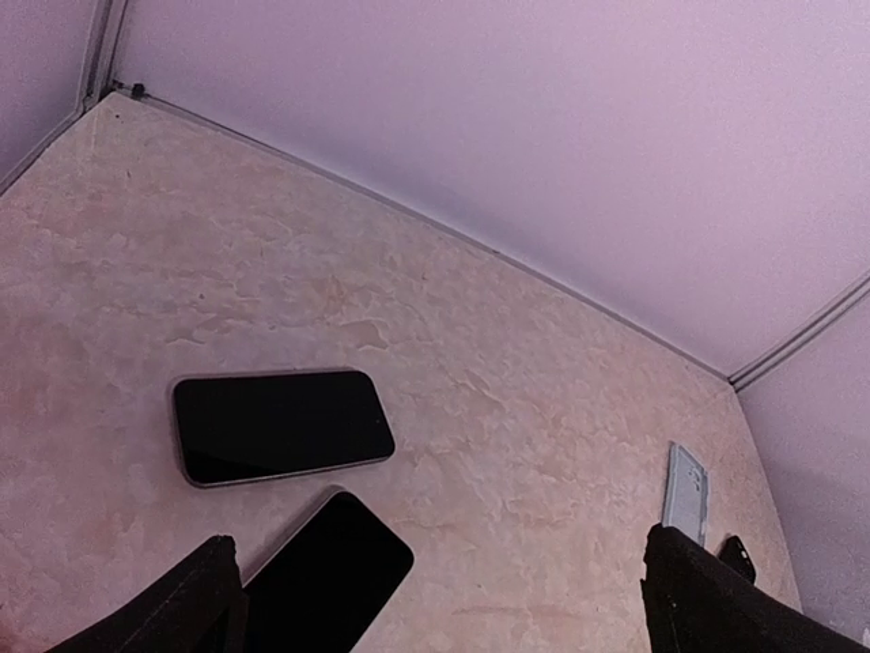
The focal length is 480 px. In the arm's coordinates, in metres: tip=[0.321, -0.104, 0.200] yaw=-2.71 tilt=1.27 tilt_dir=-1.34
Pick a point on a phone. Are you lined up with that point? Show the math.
Phone: at (276, 425)
Going straight down, the gripper lands at: (254, 626)
Offset right in the picture ≈ -0.006 m (measured in the arm's xy plane; from this camera angle, the point appears right of the landing spot)
Offset up in the picture ≈ 0.127 m
Picture right, in the arm's axes = (cos(yaw), sin(yaw)) = (cos(-2.71), sin(-2.71)) = (-0.908, -0.418)
Picture up, in the arm's axes = (-sin(yaw), cos(yaw)) = (0.418, -0.908)
Move = offset right × picture right + offset up × picture up = -0.006 × (-0.908, -0.418) + 0.127 × (0.418, -0.908) = (0.059, -0.113) m
New position = tip + move = (0.321, -0.104) + (0.059, -0.113) = (0.380, -0.217) m
Distance to move = √(0.059² + (-0.113)²) = 0.127 m
Lined up (within 0.02 m)? 0.127 ≥ 0.02, so no
